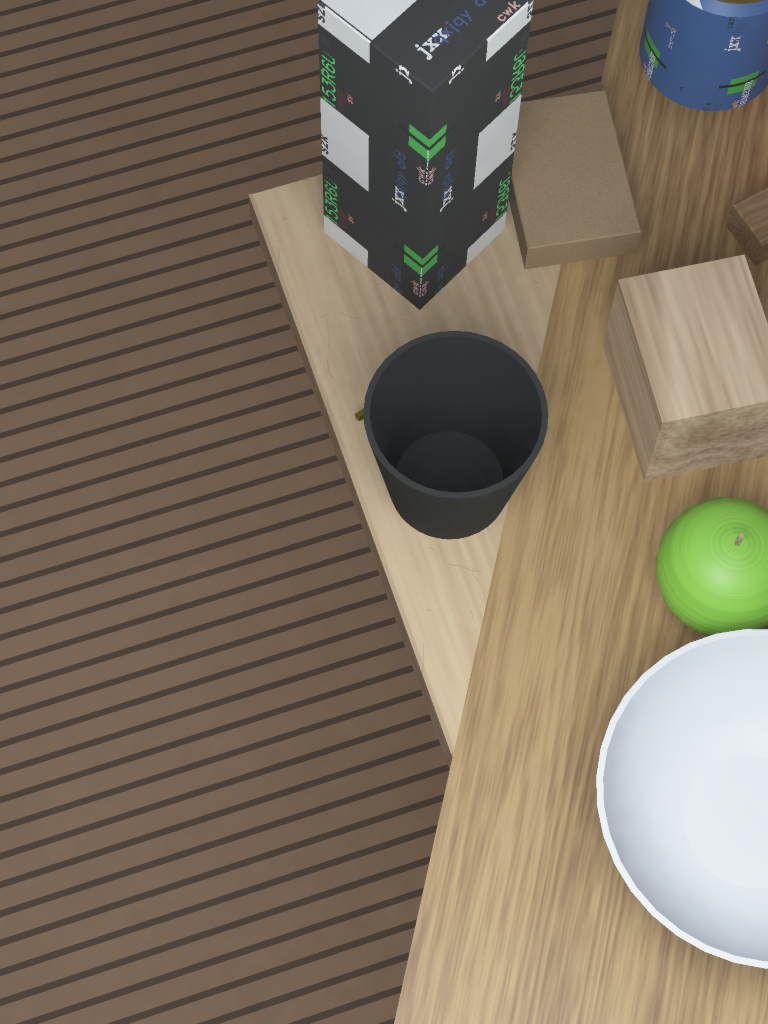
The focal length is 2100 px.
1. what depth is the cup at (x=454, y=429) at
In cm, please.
~106.6 cm.
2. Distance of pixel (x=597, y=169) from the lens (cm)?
~110.5 cm.
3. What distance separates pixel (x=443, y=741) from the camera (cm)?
~102.2 cm.
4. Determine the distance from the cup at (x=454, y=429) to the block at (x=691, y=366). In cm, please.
~12.9 cm.
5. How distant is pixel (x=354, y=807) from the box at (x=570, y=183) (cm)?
~79.7 cm.
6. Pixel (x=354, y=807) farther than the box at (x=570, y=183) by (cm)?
~66.6 cm.
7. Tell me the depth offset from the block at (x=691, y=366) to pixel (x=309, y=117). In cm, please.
~101.9 cm.
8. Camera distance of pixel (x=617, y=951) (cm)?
~97.1 cm.
